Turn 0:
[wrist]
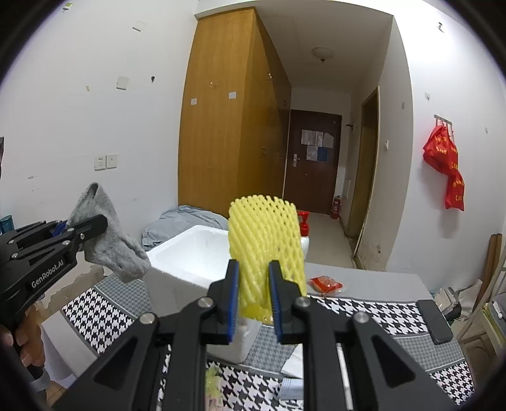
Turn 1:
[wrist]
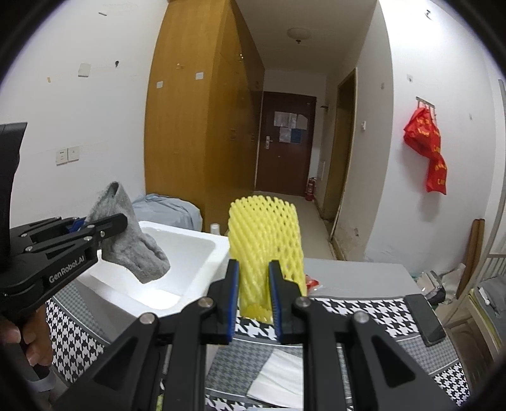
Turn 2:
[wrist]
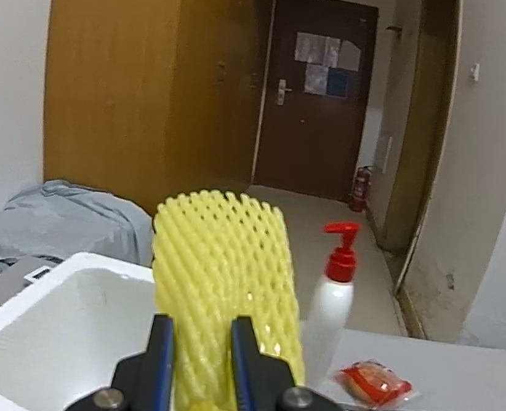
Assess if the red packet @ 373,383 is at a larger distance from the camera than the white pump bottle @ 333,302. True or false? True.
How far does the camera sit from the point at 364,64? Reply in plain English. Close to 3.43 metres.
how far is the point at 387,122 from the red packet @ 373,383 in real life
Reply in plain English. Estimated: 3.17 metres.
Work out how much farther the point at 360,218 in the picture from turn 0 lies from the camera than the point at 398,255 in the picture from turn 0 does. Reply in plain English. The point at 360,218 in the picture from turn 0 is farther by 1.36 metres.
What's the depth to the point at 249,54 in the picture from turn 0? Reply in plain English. Somewhere near 1.17 metres.
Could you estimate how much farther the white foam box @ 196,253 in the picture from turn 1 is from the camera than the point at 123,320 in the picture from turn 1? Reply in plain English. 0.14 metres behind.
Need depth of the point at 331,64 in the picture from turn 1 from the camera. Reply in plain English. Estimated at 2.30 metres.
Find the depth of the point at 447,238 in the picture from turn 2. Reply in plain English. Its depth is about 1.62 metres.
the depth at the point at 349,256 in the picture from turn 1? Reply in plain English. It's about 1.54 metres away.
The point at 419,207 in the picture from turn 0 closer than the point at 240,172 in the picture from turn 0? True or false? True.
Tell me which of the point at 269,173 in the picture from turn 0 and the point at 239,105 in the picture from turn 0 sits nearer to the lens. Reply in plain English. The point at 239,105 in the picture from turn 0 is in front.
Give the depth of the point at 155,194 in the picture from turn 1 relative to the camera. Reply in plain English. Close to 1.51 metres.
